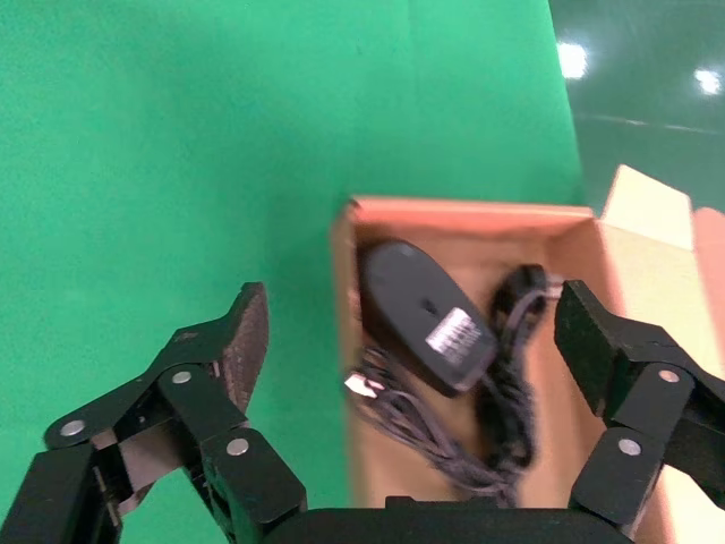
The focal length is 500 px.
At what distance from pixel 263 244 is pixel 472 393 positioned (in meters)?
0.161

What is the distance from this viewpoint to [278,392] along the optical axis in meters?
0.278

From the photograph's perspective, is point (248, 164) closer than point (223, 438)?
No

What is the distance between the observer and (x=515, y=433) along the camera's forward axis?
298 millimetres

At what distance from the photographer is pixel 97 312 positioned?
26.1cm

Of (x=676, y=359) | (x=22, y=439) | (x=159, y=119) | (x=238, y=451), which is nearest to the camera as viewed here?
(x=238, y=451)

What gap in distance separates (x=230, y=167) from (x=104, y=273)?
3.69 inches

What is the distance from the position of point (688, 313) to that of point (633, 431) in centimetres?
37.6

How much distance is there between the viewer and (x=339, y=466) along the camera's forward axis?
27.7 centimetres

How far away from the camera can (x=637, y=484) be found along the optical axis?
0.245ft

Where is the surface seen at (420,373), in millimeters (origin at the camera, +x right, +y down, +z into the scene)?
(35, 60, 289)

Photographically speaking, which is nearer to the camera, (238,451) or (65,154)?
(238,451)

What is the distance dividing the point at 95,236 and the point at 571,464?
1.052 feet

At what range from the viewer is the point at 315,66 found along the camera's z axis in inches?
13.45

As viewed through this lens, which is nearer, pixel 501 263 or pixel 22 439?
pixel 22 439

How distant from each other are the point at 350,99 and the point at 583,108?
899mm

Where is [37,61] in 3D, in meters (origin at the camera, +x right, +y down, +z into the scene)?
(-0.182, -0.118, 0.285)

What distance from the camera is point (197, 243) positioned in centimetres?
28.7

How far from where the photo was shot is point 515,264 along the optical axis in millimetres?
352

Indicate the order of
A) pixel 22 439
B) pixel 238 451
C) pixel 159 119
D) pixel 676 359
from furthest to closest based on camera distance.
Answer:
pixel 159 119 > pixel 22 439 > pixel 676 359 > pixel 238 451

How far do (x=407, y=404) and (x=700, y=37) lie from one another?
59.08 inches

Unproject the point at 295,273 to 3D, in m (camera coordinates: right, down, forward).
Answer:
(-0.040, 0.001, 0.300)

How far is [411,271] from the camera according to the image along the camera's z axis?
11.46 inches
